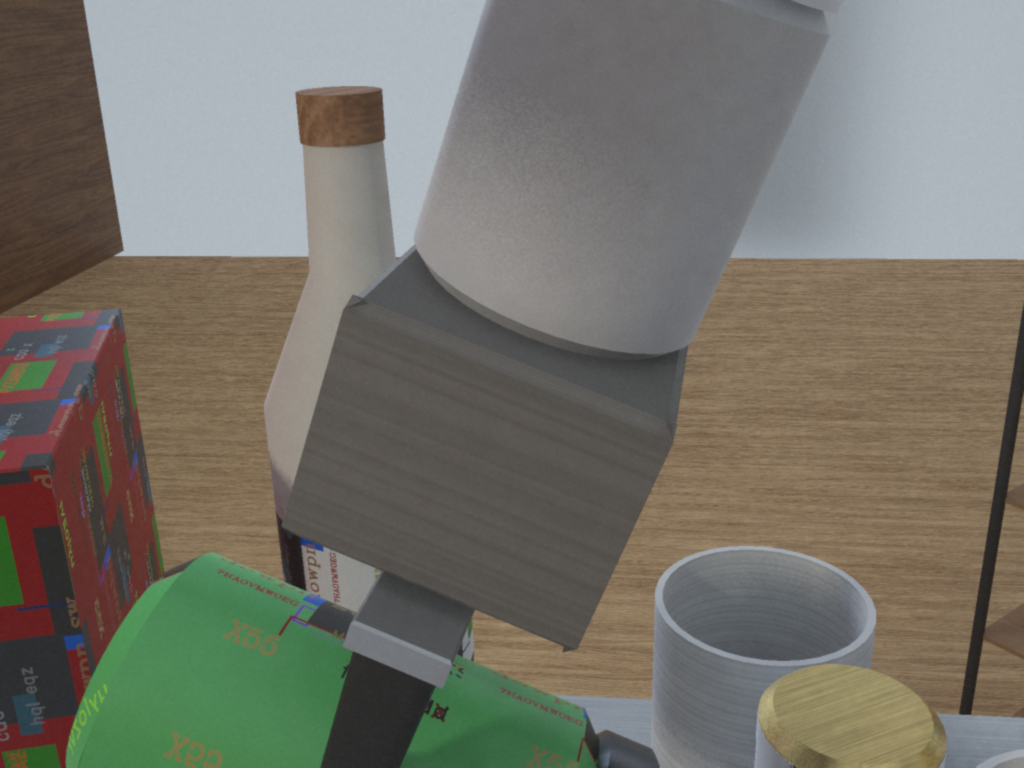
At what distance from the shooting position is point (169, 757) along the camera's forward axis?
0.218 metres

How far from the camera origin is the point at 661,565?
2.362 m

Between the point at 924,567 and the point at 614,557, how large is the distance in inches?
92.99

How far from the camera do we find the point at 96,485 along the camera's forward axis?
1.257 feet

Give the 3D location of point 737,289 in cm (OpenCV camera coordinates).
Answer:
(92.3, -38.7, 434.6)

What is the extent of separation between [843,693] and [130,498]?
294 mm

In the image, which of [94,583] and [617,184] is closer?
[617,184]

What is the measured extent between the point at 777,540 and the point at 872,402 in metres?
0.939

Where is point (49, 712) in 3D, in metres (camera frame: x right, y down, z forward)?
(-0.151, 0.108, 0.348)

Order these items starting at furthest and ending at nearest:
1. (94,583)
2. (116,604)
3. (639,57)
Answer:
1. (116,604)
2. (94,583)
3. (639,57)

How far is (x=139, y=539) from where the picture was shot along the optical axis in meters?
0.459

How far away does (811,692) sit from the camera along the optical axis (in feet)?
1.047

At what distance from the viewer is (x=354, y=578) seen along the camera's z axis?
396mm

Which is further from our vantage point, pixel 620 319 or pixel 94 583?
pixel 94 583

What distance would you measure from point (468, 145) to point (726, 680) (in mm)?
283

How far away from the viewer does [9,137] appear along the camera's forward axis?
4299 mm

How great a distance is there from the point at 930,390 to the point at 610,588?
1.531m

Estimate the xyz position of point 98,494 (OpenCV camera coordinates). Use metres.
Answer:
(-0.150, 0.040, 0.385)

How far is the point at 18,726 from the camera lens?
1.138 feet

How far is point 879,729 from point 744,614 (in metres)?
0.170

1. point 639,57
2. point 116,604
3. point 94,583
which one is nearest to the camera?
point 639,57

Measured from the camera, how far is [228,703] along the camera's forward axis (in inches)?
8.68

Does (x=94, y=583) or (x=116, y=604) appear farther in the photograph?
(x=116, y=604)
